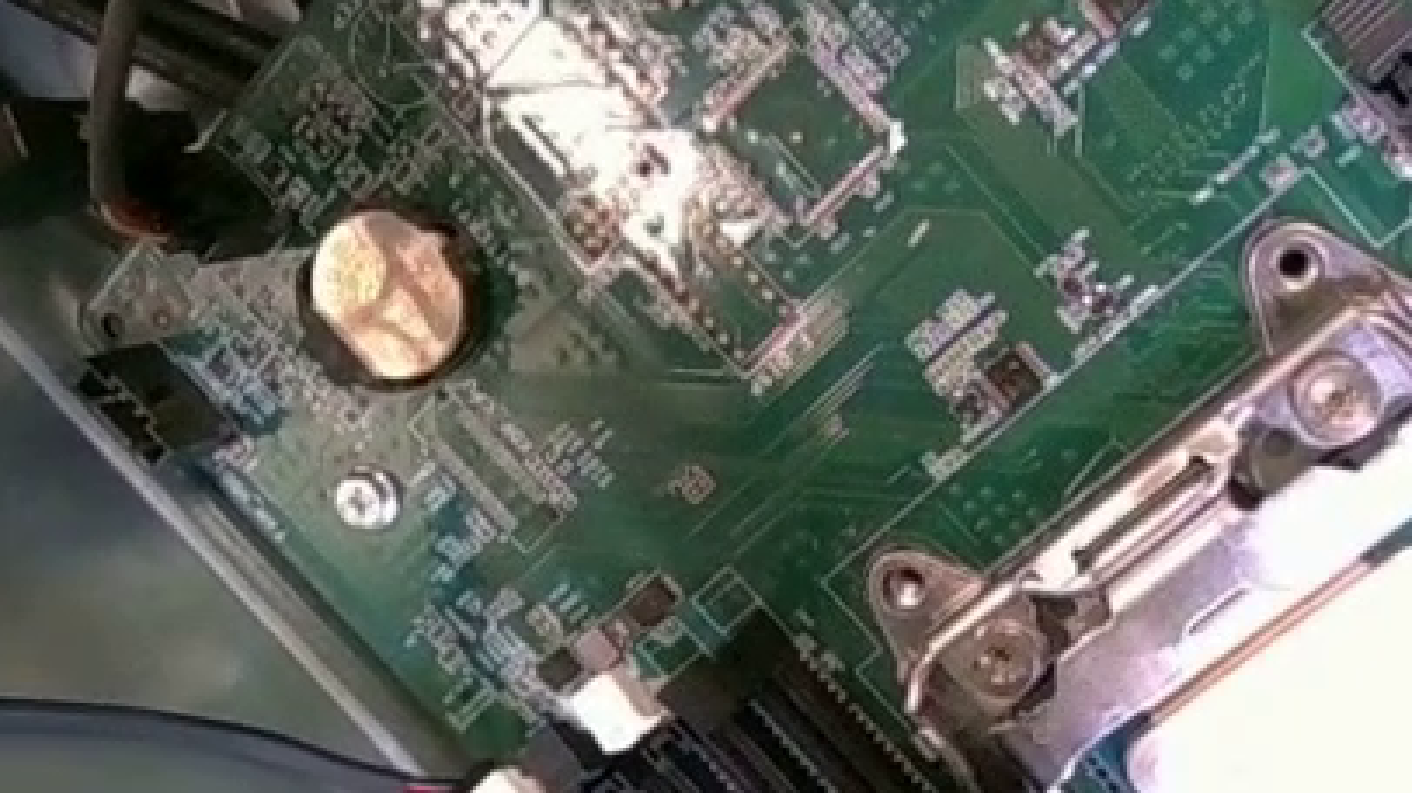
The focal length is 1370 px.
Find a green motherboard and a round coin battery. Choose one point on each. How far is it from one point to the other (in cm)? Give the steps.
Green motherboard: at (819, 224), depth ≈ 15.4 cm
Round coin battery: at (387, 297), depth ≈ 16.2 cm
Gap in the image plane ≈ 5.2 cm
Depth gap = 16.2 − 15.4 = 0.8 cm
Straight-line distance = √(gap in the image plane² + depth gap²) = √(5.2² + 0.8²) = 5.3 cm
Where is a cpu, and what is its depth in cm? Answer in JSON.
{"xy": [1403, 753], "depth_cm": 14.7}
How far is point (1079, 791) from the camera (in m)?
0.16
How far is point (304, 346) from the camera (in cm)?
16.6
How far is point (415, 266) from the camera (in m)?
0.16
